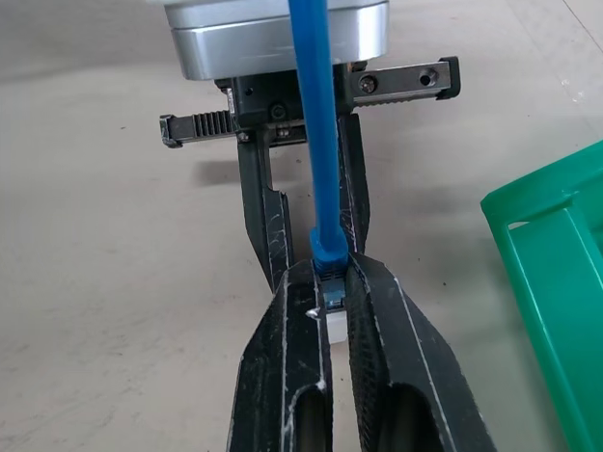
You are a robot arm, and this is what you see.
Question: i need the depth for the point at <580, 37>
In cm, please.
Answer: 24.4 cm

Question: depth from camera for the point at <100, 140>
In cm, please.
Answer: 17.7 cm

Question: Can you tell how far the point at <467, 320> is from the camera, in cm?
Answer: 15.2 cm

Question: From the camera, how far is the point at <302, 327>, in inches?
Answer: 2.6 in

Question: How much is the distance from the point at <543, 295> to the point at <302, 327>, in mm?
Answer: 105 mm

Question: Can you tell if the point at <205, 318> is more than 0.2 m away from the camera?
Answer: No

